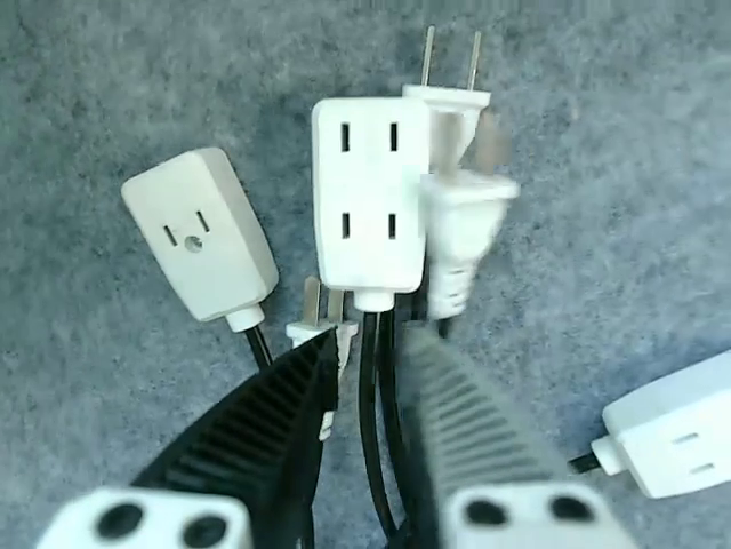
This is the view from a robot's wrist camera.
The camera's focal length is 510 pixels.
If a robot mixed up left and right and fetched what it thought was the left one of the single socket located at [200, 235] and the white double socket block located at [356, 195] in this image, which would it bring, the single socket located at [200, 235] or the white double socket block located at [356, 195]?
the white double socket block

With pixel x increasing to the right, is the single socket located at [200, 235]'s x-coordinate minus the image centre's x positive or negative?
negative

